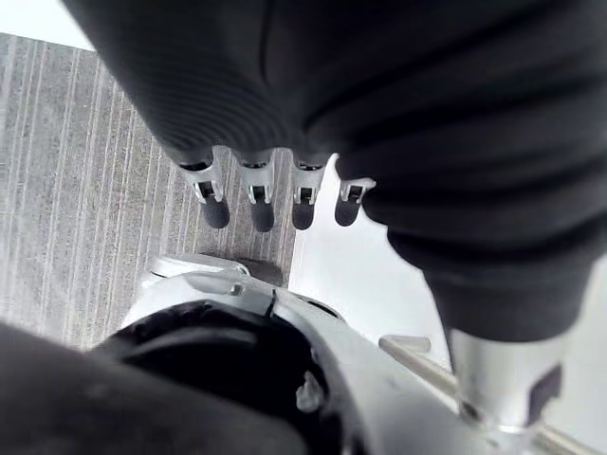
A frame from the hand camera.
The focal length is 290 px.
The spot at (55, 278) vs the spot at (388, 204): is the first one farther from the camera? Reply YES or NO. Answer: YES
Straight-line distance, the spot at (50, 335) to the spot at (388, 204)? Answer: 72.2 cm
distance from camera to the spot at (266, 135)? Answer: 8.3 cm
